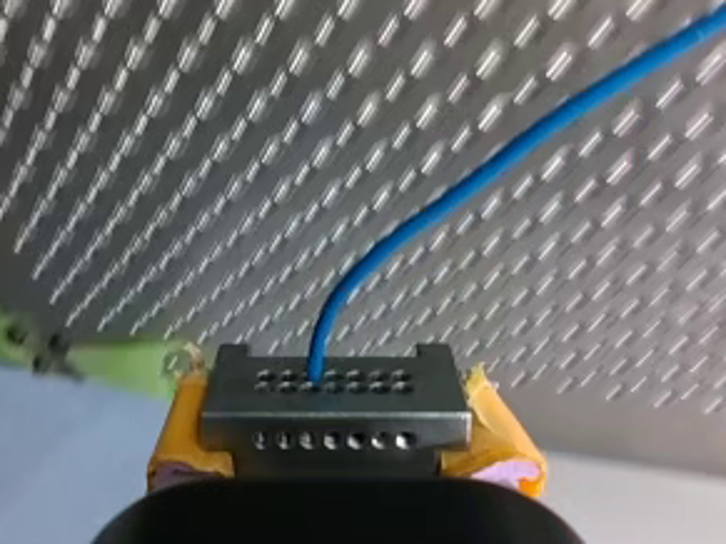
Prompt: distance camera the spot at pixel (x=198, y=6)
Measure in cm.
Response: About 23.9 cm.

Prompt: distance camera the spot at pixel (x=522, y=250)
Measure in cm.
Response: About 28.8 cm.

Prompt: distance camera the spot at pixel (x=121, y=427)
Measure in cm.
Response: About 50.6 cm.

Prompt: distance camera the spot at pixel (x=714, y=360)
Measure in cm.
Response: About 30.9 cm.

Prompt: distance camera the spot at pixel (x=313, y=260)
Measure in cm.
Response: About 32.1 cm.

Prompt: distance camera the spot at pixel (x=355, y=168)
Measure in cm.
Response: About 27.5 cm.

